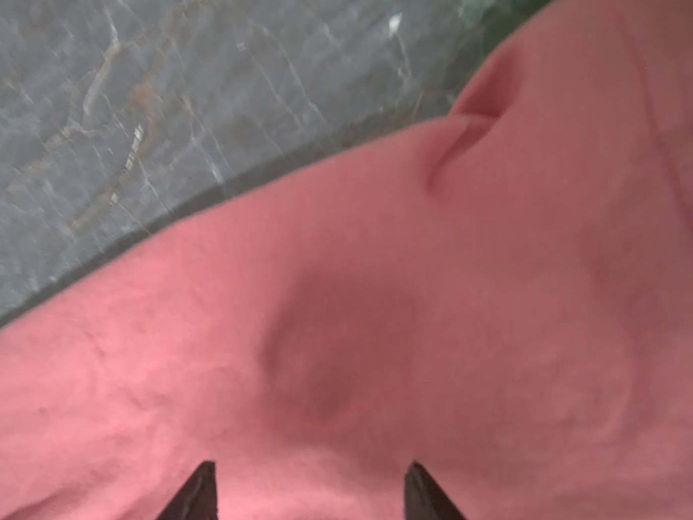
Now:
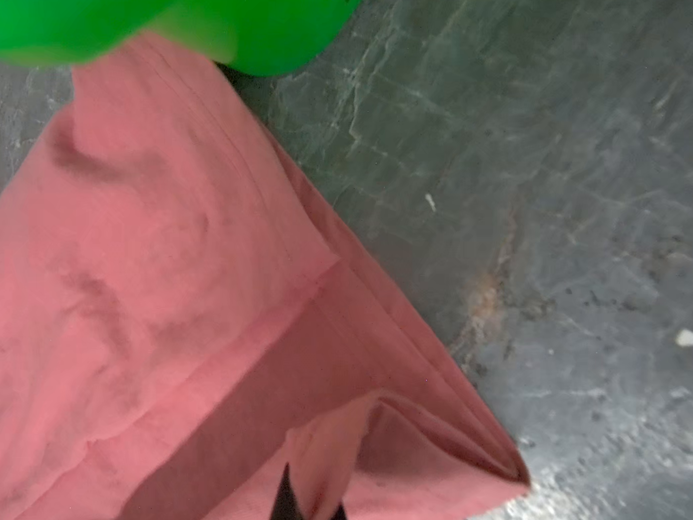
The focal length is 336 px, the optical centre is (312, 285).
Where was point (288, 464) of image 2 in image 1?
moved
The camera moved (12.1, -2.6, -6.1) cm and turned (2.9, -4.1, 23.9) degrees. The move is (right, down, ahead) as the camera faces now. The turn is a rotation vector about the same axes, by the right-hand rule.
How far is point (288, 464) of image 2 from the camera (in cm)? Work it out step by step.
In image 1: it moved, so can't triangulate
Depth ~ 9.6 cm
